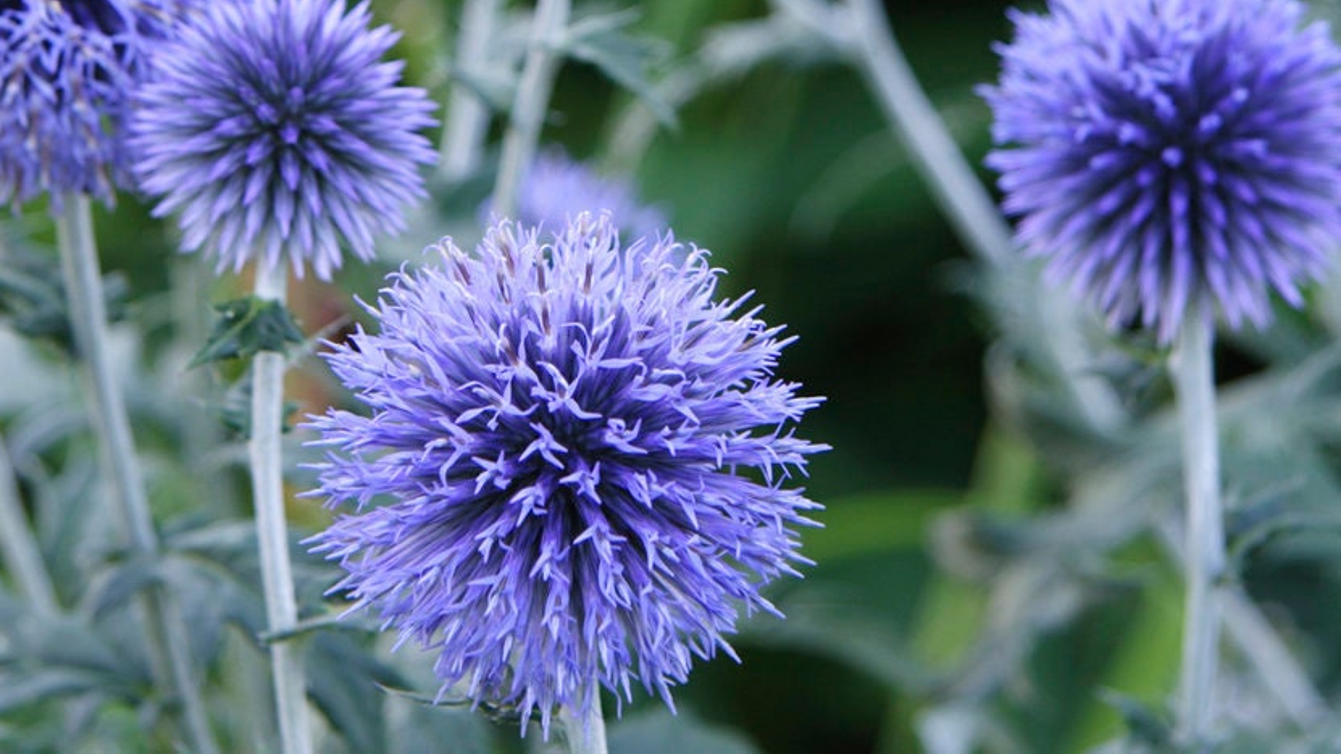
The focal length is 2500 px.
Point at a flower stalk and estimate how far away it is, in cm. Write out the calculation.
Pixel: (1198, 522)
Endpoints: (1198, 302), (1198, 741)
Size in pixels = 741 - 302 = 439 px
Physical size: about 4.5 cm
Depth = focal length * physical size / size in pixels = 2500 * 4.5 / 439 = 25.6 cm
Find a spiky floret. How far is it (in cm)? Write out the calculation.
Pixel: (563, 465)
Endpoints: (380, 615), (752, 310)
Size in pixels = sqrt((752 - 380)^2 + (615 - 310)^2) = 481 px
Physical size: about 4.1 cm
Depth = focal length * physical size / size in pixels = 2500 * 4.1 / 481 = 21.3 cm
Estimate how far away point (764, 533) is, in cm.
21.4
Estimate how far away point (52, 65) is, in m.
0.243
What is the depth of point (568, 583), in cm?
21.0
